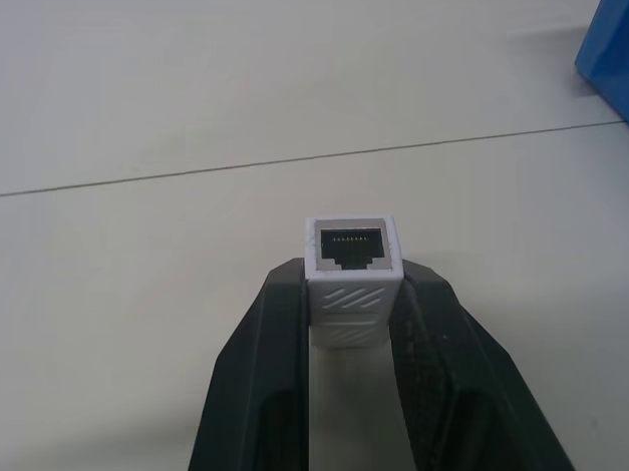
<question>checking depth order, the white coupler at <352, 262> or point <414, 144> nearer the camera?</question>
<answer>the white coupler at <352, 262></answer>
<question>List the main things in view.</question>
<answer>Gripper fingers, network coupler, pale surface, blue object</answer>
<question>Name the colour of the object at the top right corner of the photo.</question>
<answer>Blue</answer>
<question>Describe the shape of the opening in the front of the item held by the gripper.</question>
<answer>It is roughly rectangular with a stepped notch along its lower edge.</answer>
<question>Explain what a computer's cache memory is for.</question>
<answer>It keeps frequently used data close to the processor so it can be reached quickly.</answer>
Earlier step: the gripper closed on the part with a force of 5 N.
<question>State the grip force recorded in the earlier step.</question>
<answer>5 N</answer>
